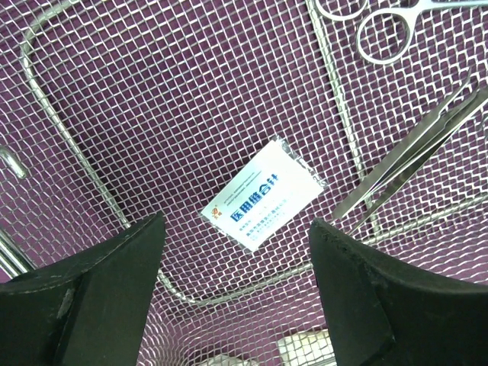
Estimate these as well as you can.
- Determine whether the tweezers near (435, 130) is within 8 inches of the end-effector fingertips. Return a boolean.
= true
